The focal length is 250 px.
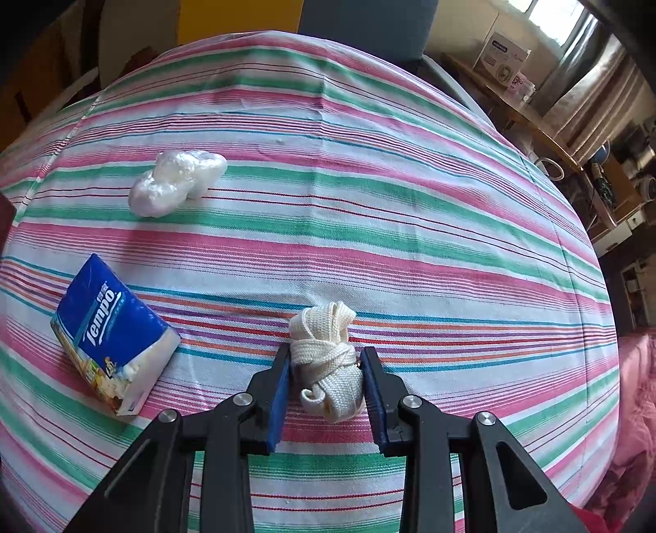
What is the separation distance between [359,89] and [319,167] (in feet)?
0.468

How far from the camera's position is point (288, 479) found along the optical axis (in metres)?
0.093

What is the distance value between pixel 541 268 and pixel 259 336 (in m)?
0.251

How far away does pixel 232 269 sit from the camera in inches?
4.88

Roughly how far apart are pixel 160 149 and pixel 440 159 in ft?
0.802

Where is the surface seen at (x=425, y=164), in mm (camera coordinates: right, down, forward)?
(86, -106, 189)

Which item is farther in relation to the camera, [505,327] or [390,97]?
[390,97]

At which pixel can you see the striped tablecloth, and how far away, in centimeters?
(369, 205), 15.8 centimeters

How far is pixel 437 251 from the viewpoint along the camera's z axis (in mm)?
155

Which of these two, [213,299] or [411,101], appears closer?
[213,299]

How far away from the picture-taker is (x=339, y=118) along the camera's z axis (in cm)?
19.2

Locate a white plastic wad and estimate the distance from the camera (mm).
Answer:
(176, 183), 110 mm

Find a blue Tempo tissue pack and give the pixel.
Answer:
(111,340)

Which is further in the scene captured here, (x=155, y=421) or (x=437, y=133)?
(x=437, y=133)

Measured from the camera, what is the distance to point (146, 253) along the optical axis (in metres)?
0.117

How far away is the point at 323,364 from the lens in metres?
0.100

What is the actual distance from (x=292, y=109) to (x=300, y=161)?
7.9 cm

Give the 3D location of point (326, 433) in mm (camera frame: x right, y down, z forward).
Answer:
(0, 71, 107)

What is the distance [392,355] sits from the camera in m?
0.123

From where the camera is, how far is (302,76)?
19.5 centimetres
